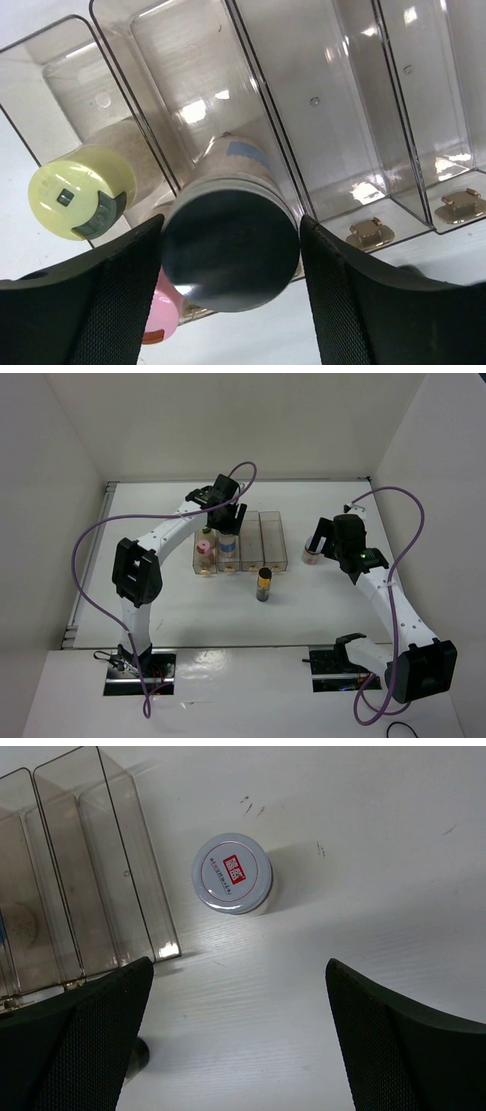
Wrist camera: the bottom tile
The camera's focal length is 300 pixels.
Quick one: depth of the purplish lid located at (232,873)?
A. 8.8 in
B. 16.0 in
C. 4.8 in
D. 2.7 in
A

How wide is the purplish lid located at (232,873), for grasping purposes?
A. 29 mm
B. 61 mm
B

